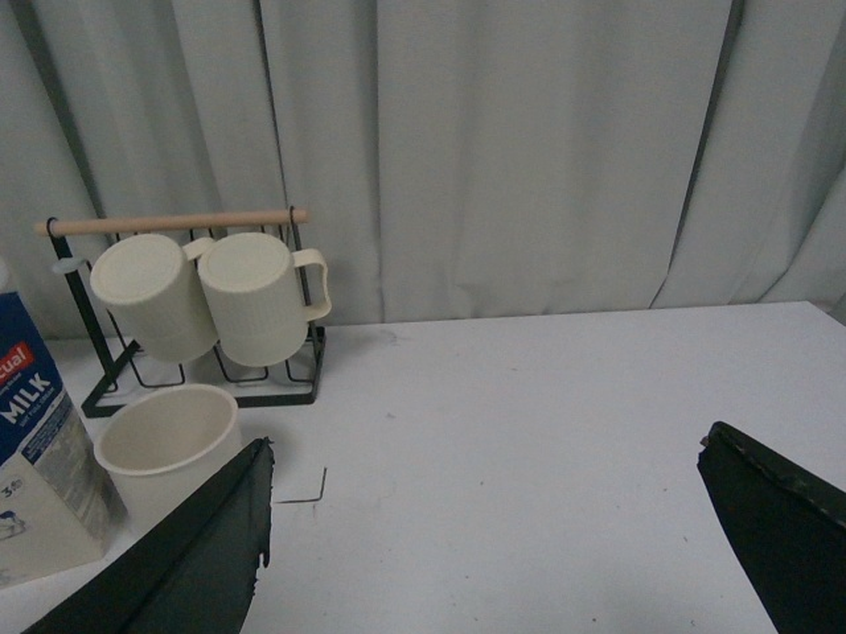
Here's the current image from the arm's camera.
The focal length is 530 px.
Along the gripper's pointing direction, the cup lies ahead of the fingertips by 9.3 in.
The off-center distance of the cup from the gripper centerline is 8.4 in left.
